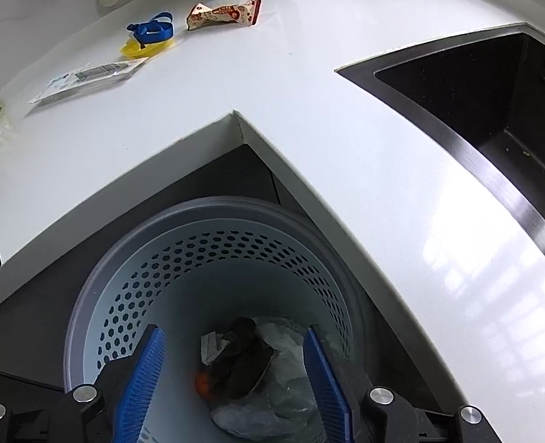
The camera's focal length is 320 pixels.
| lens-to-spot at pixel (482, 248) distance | 14.4 cm |
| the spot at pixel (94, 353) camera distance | 25.3 cm |
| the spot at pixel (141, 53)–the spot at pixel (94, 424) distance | 42.5 cm |
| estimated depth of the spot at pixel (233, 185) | 31.2 cm |
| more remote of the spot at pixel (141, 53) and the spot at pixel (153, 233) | the spot at pixel (141, 53) |
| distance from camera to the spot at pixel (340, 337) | 27.2 cm |
